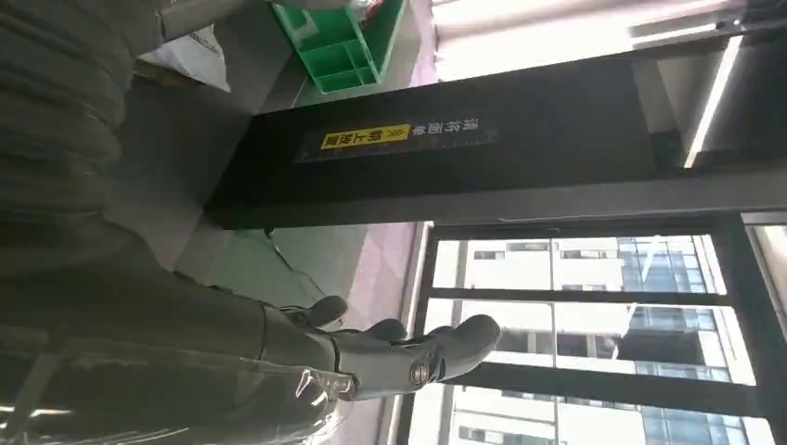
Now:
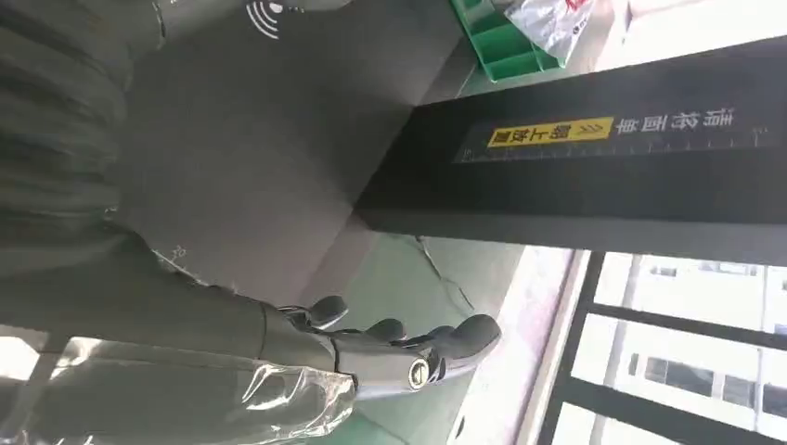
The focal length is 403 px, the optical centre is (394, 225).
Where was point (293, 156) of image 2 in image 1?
[139, 162]
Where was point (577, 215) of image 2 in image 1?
[390, 195]
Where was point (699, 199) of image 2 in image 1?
[461, 178]
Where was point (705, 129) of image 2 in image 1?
[463, 132]
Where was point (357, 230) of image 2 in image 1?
[209, 230]
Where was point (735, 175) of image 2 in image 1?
[479, 161]
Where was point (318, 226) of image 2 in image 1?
[171, 228]
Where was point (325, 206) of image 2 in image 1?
[175, 208]
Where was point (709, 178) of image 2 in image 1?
[466, 163]
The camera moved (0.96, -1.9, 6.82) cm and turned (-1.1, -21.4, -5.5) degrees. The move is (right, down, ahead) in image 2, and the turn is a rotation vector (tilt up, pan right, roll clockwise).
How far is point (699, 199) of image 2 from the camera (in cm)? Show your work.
In image 1: (461, 178)
Lens distortion: small
Without the rotation = (461, 178) rotated by (1.1, 21.4, 5.5) degrees = (640, 178)
Shift in x = 640 - 699 = -59 px
Pixels from centre = 640 - 394 = 246 px
Depth = (focal length · move right - pixels from centre · move ahead) / shift = (403 · 0.96 - 246 · 6.82) / (-59) = (386.88 - 1677.72) / (-59) = -1290.84 / (-59) = 21.9 cm
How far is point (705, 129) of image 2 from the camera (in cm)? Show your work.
In image 1: (463, 132)
Lens distortion: small
Without the rotation = (463, 132) rotated by (1.1, 21.4, 5.5) degrees = (649, 125)
Shift in x = 649 - 705 = -56 px
Pixels from centre = 649 - 394 = 255 px
Depth = (focal length · move right - pixels from centre · move ahead) / shift = (403 · 0.96 - 255 · 6.82) / (-56) = (386.88 - 1739.1) / (-56) = -1352.22 / (-56) = 24.1 cm
